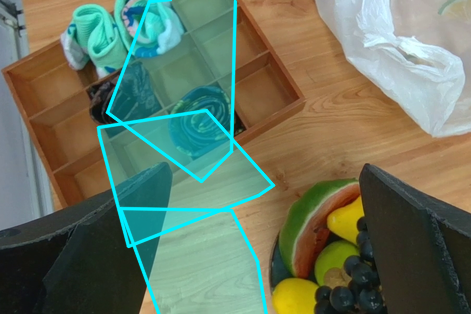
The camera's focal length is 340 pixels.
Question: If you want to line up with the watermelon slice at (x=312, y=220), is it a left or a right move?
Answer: right

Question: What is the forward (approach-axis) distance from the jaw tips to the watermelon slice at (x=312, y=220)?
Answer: around 10 cm

